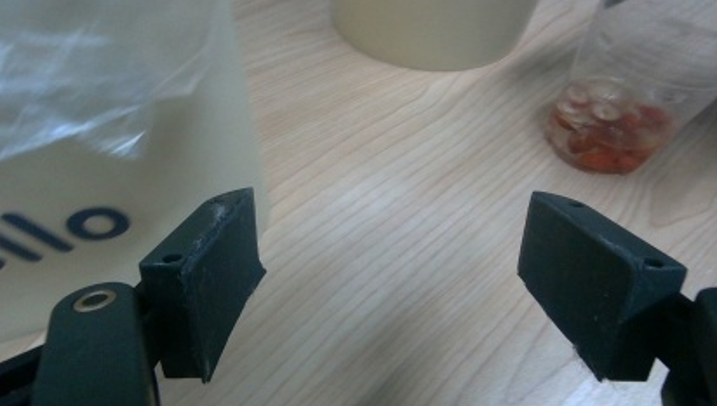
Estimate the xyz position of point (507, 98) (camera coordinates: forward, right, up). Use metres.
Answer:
(0.214, 0.084, 0.059)

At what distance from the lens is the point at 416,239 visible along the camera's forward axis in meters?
0.159

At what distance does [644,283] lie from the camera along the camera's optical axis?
6.2cm

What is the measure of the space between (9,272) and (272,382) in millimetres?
83

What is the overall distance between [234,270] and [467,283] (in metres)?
0.102

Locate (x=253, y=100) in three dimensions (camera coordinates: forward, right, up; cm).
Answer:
(20.7, -5.8, 5.7)

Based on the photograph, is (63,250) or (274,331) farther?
(274,331)

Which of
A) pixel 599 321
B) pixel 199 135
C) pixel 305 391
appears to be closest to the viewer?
pixel 599 321

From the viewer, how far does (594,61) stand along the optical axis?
6.74 inches

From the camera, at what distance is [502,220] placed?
0.545 ft

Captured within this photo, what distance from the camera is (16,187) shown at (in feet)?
0.278

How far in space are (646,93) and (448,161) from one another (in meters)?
0.086

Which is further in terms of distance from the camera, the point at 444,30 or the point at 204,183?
the point at 444,30

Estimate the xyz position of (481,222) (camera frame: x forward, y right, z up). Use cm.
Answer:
(16.6, 5.4, -0.8)

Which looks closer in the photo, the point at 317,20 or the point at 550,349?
the point at 550,349

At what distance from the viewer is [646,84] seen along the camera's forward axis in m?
0.158

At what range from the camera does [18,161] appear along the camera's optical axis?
8.0 cm

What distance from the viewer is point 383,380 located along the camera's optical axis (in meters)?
0.127

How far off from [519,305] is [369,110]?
12.1 cm

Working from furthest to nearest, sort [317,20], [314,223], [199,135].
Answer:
[317,20] → [314,223] → [199,135]

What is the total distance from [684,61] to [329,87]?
15.9cm

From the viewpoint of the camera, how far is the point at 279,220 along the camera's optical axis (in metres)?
0.162
